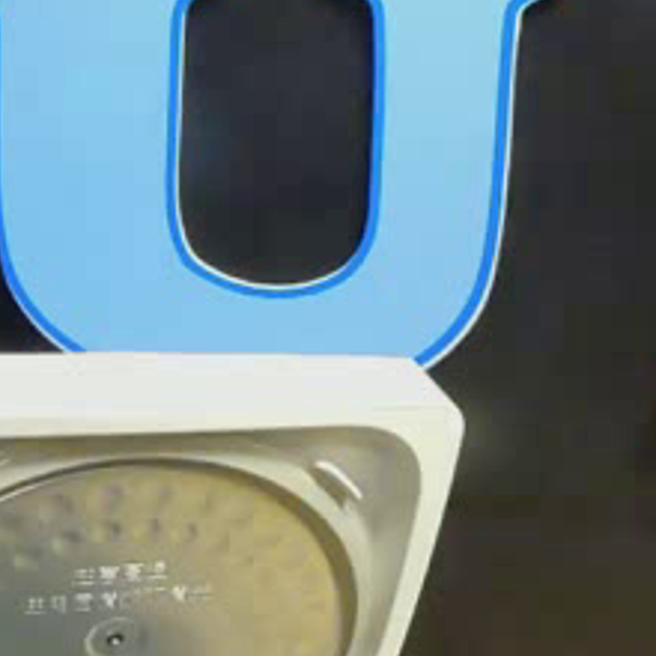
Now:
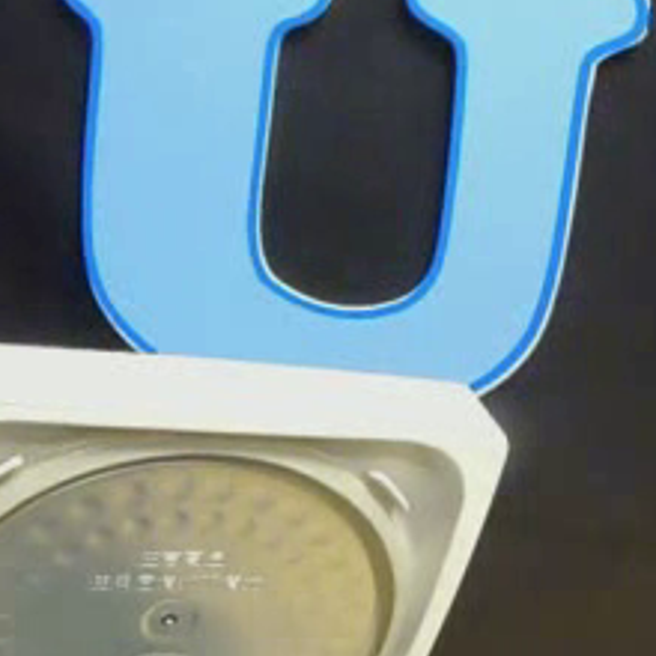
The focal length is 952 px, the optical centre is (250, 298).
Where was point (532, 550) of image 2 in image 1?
[498, 527]
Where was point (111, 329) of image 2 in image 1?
[34, 330]
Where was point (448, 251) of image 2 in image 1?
[380, 220]
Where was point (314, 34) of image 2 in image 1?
[221, 1]
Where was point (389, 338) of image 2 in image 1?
[326, 316]
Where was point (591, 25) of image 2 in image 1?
out of view
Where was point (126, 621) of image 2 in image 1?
[69, 644]
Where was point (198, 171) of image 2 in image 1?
[110, 154]
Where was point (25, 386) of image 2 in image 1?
out of view
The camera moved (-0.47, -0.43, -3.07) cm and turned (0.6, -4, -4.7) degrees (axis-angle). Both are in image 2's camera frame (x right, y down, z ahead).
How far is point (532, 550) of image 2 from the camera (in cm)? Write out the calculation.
Match in image 1: (498, 527)
Lens distortion: too large to triangulate
Depth ≈ 57.6 cm
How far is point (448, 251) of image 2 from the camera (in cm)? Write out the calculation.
Match in image 1: (380, 220)
Lens distortion: too large to triangulate
Depth ≈ 52.7 cm
